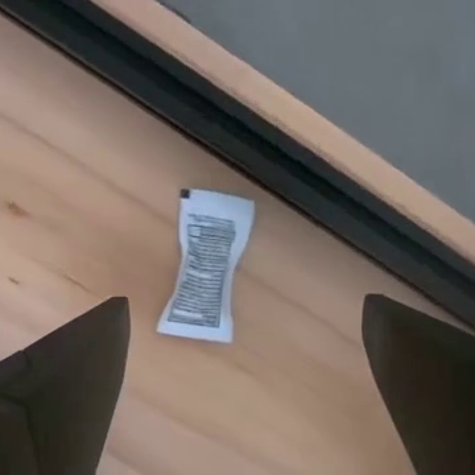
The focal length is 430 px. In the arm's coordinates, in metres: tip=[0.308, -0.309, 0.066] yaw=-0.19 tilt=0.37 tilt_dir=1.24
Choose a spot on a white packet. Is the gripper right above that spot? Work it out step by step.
White packet: at (217, 213)
Spot straight below the gripper: (226, 285)
Gap right in the image ≈ -0.005 m
Gap up in the image ≈ 0.030 m
Image right, in the arm's axes = (cos(yaw), sin(yaw)) = (cos(-0.19), sin(-0.19)) = (0.982, -0.189)
Image up, in the arm's axes = (-sin(yaw), cos(yaw)) = (0.189, 0.982)
Move = gap right × image right + gap up × image up = -0.005 × (0.982, -0.189) + 0.030 × (0.189, 0.982) = (0.001, 0.030) m
Goal = tip + move = (0.308, -0.309) + (0.001, 0.030) = (0.309, -0.279) m
Length of the move = √(0.001² + 0.030²) = 0.030 m
Lined up (within 0.02 m)? 0.030 ≥ 0.02, so no
